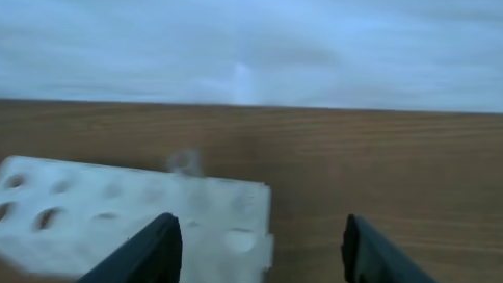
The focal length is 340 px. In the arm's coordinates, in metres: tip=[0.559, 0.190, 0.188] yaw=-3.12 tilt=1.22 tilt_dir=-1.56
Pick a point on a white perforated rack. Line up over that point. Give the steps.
White perforated rack: at (57, 211)
Spot straight below the gripper: below the picture
Error right in the picture ≈ -0.126 m
Error up in the picture ≈ 0.059 m
Picture right, in the arm's axes = (cos(yaw), sin(yaw)) = (cos(-3.12), sin(-3.12)) = (-1.000, -0.022)
Picture up, in the arm's axes = (-sin(yaw), cos(yaw)) = (0.022, -1.000)
Move = error right × picture right + error up × picture up = -0.126 × (-1.000, -0.022) + 0.059 × (0.022, -1.000) = (0.127, -0.056) m
Target = tip + move = (0.559, 0.190) + (0.127, -0.056) = (0.686, 0.134) m
Length of the move = √(0.127² + (-0.056)²) = 0.139 m
Lined up before moving (within 0.02 m)? 0.139 ≥ 0.02, so no
